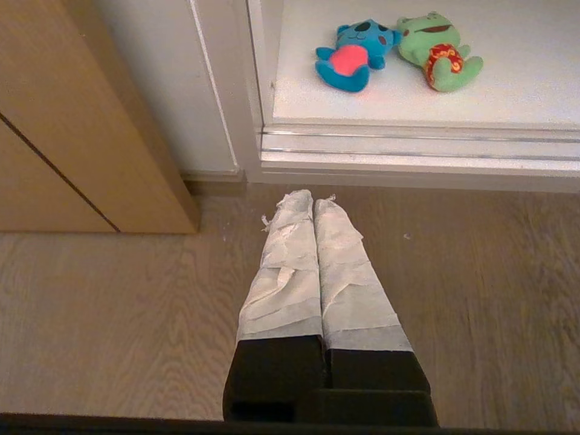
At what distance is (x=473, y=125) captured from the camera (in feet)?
2.68

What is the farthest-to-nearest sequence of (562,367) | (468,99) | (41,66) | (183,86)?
(468,99), (562,367), (183,86), (41,66)

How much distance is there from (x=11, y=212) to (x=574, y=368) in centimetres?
104.1

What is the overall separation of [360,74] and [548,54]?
0.45m

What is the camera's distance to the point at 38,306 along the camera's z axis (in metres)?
0.75

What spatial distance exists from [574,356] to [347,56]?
69.4 centimetres

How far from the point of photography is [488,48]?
0.90 m

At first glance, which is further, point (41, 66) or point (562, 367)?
point (562, 367)

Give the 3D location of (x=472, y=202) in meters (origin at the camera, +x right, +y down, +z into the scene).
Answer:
(0.379, -0.030, 0.831)

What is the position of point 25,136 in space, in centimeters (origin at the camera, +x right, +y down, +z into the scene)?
(-34.4, -10.5, 49.0)

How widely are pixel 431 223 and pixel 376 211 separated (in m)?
0.11

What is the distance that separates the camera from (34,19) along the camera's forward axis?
338mm

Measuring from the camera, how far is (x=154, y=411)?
2.159 ft

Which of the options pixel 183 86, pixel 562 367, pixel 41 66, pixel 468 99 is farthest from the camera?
pixel 468 99

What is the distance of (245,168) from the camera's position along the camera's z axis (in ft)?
2.66

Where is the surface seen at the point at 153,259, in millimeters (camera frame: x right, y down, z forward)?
(-282, 87, 790)

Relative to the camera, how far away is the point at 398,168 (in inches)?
31.62

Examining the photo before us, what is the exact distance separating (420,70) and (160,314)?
75.3 cm

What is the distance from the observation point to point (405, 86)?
0.86 meters

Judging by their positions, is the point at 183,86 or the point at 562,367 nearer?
the point at 183,86

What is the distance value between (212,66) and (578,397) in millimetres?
793

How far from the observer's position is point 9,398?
681mm

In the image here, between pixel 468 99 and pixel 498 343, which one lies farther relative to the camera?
pixel 468 99
